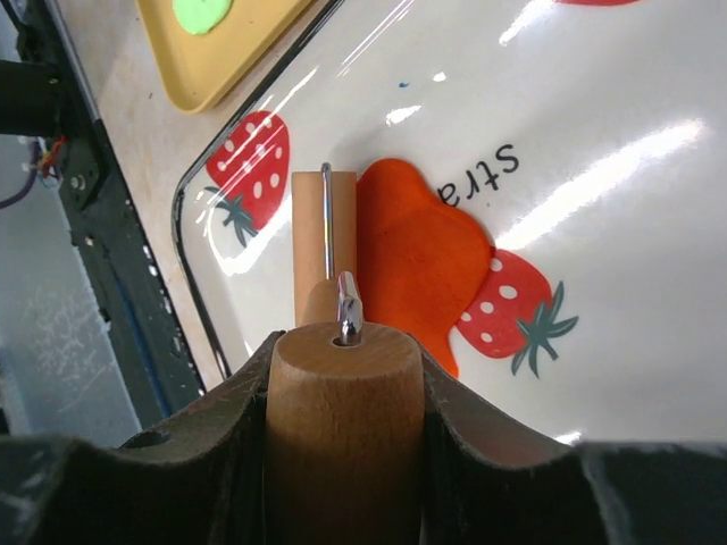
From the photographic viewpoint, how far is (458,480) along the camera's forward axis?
69 mm

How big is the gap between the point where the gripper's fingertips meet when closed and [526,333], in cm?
8.9

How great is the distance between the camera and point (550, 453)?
6.5 centimetres

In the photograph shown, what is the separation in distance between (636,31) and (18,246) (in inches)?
26.42

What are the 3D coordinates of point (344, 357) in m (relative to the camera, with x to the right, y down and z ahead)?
(-0.004, 0.016, 0.094)

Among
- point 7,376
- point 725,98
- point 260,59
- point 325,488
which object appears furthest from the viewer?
point 7,376

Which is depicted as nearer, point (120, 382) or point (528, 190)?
point (528, 190)

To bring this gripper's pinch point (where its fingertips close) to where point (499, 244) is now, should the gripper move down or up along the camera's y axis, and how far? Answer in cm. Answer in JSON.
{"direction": "up", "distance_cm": 3.3}

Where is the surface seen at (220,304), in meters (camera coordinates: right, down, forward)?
(-0.098, 0.022, 0.337)

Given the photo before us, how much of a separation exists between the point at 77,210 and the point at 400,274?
0.37m

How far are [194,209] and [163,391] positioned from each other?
0.17 meters

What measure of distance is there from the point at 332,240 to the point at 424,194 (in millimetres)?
46

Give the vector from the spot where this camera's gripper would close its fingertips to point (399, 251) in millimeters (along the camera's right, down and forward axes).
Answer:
(22, -31, 85)

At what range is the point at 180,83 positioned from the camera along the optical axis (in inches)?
12.86

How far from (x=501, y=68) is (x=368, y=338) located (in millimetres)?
138

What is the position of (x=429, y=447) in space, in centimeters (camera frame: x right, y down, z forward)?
(1.2, 3.3, 9.2)

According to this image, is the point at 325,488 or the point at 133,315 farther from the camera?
the point at 133,315

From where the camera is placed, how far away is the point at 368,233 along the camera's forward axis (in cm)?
24.4

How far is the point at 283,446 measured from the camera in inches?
3.52

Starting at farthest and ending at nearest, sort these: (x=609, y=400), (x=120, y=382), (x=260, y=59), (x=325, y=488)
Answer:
(x=120, y=382) > (x=260, y=59) > (x=609, y=400) > (x=325, y=488)

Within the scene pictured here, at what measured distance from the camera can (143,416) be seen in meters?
0.44

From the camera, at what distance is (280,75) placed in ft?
0.88

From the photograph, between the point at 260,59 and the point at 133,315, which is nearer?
the point at 260,59

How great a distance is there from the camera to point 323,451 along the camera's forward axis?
0.281ft

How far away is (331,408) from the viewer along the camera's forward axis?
8.5cm

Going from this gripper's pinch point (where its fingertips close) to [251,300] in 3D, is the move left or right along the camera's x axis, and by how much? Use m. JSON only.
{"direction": "left", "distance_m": 0.067}
